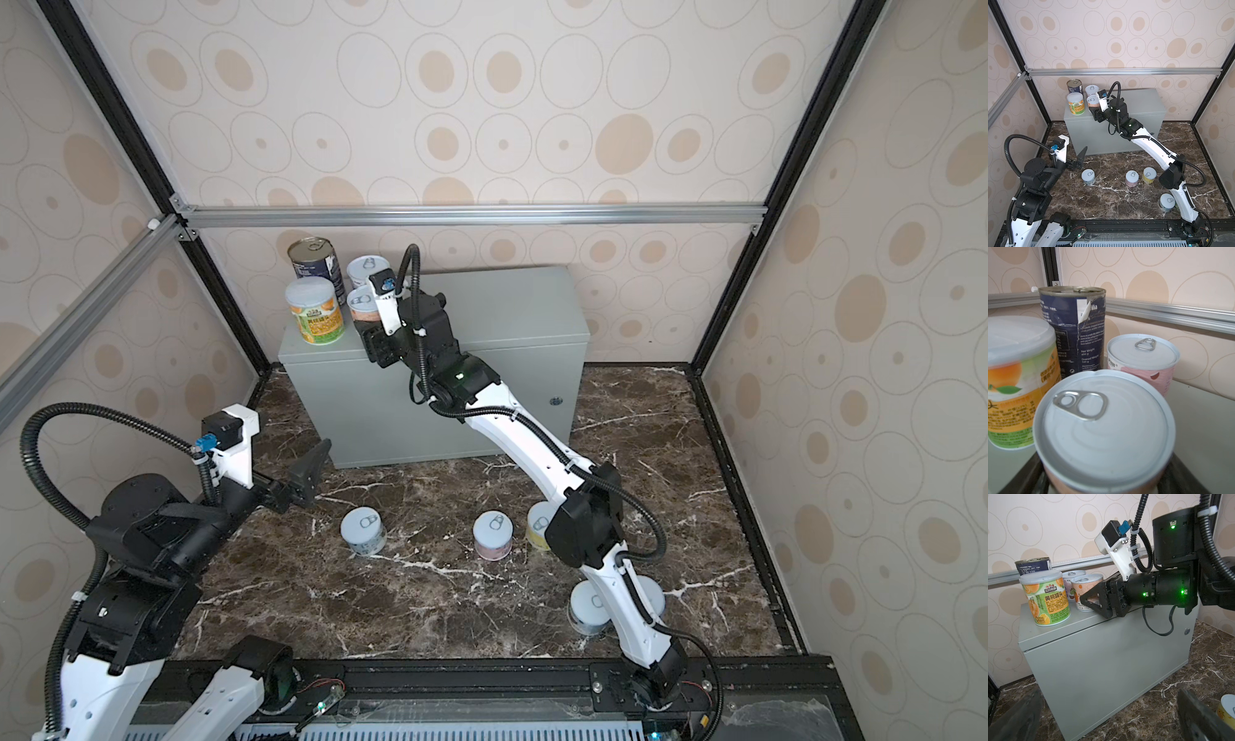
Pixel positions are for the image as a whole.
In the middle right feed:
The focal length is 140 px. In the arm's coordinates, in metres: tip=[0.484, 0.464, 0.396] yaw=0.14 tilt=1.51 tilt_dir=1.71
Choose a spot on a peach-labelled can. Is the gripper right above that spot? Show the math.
Peach-labelled can: at (1105, 430)
Where the gripper would land: (1102, 447)
Offset right in the picture ≈ 0.001 m
Offset up in the picture ≈ -0.012 m, ignoring height (the point only appears above the landing spot because of the viewpoint)
Picture right, in the arm's axes = (cos(yaw), sin(yaw)) = (cos(0.14), sin(0.14)) = (0.990, 0.140)
Picture up, in the arm's axes = (-sin(yaw), cos(yaw)) = (-0.140, 0.990)
Move = offset right * picture right + offset up * picture up = 0.001 * (0.990, 0.140) + (-0.012) * (-0.140, 0.990) = (0.003, -0.012) m
Target = tip + move = (0.484, 0.464) + (0.003, -0.012) = (0.487, 0.452) m
Distance to move = sqrt(0.003^2 + (-0.012)^2) = 0.012 m
Lined up (within 0.02 m)? 0.012 < 0.02, so yes
